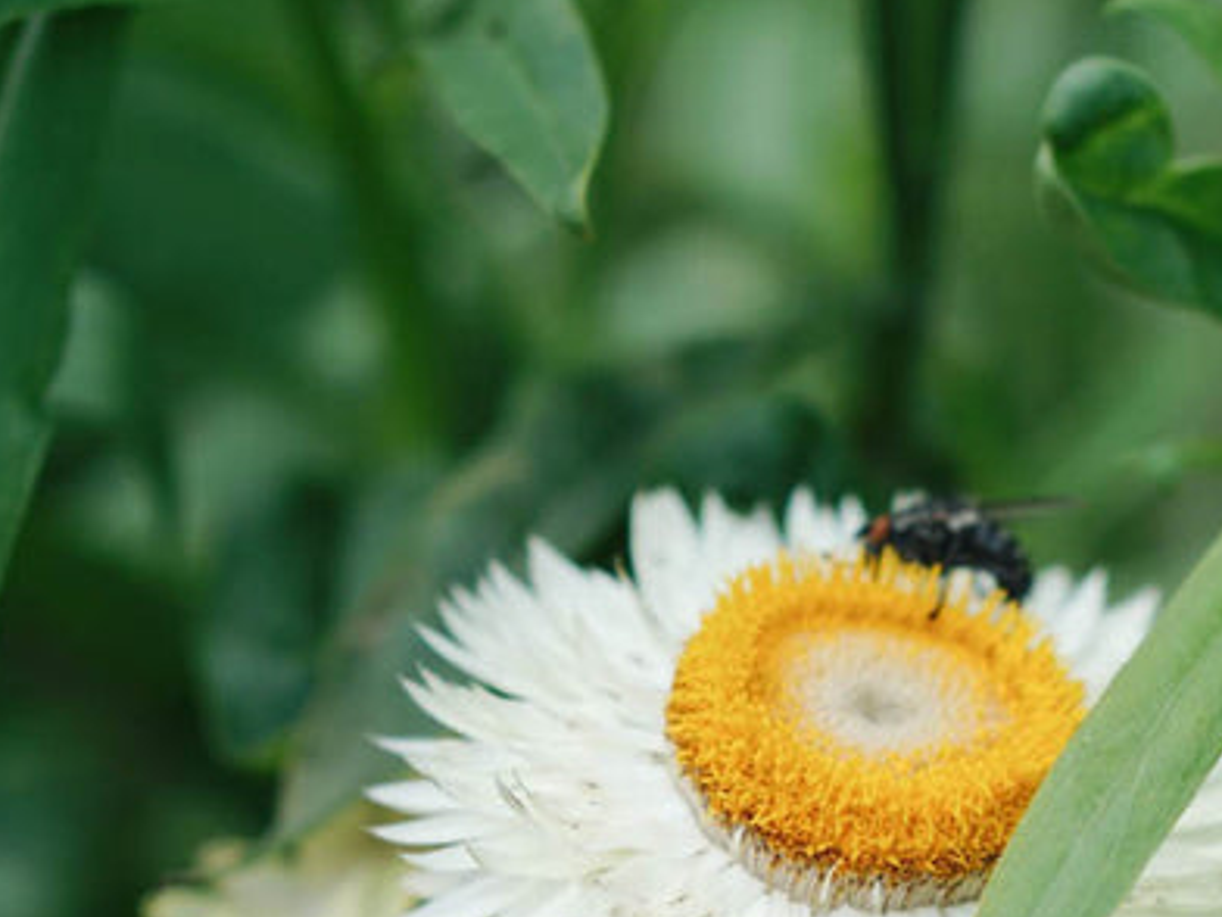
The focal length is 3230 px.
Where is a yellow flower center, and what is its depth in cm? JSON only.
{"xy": [868, 725], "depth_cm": 18.3}
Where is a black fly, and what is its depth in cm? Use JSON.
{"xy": [958, 538], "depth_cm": 19.2}
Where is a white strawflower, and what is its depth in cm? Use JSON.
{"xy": [818, 859], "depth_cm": 17.6}
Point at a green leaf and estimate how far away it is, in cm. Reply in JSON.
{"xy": [1176, 722], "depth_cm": 16.6}
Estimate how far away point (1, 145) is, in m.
0.192
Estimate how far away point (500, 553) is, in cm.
20.4
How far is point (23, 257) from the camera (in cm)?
19.1
